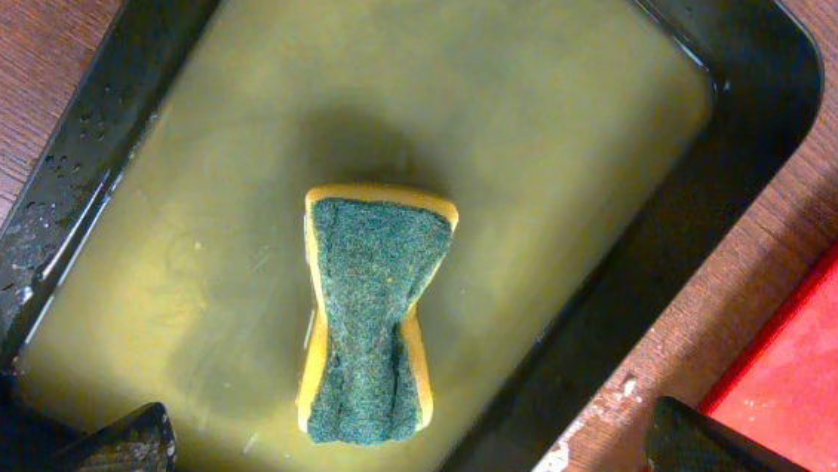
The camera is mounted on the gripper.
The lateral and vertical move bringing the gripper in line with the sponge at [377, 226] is 11 mm to the left and 10 mm up.
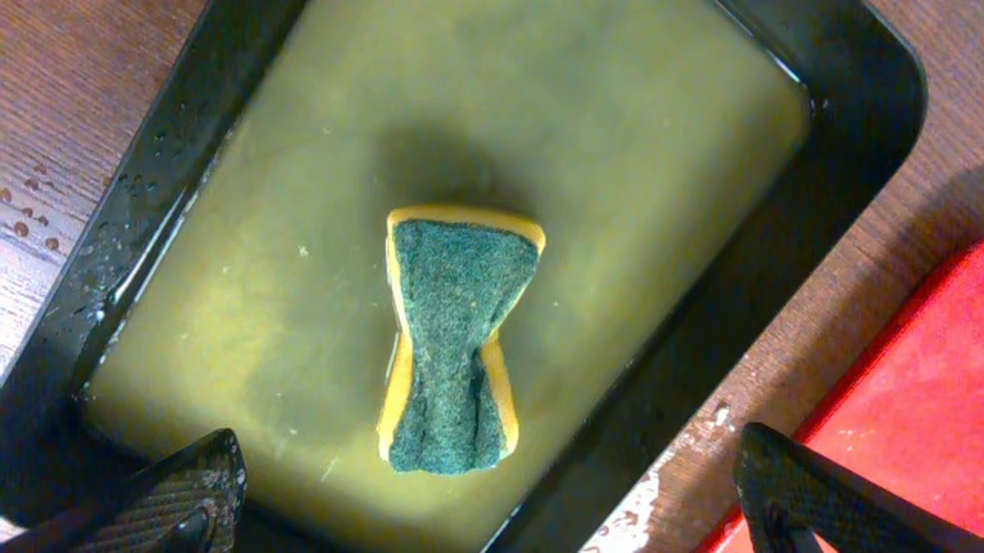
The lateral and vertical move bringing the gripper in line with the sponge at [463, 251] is 9 mm to the left and 9 mm up.
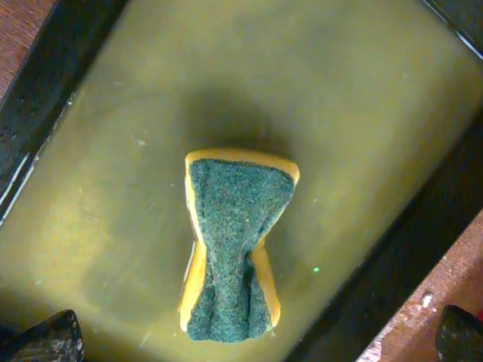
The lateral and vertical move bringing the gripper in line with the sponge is 9 mm to the left and 9 mm up.
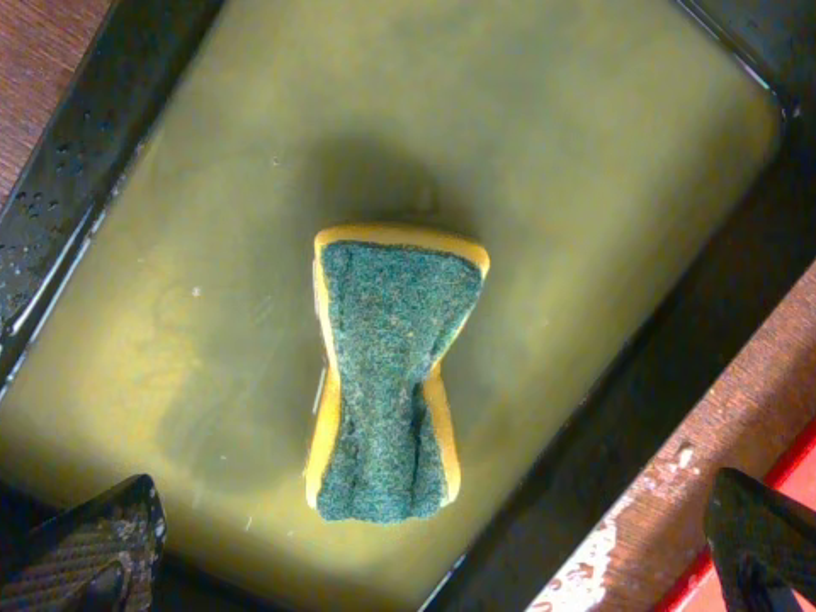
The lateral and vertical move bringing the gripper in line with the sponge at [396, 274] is 11 mm to the left and 10 mm up.
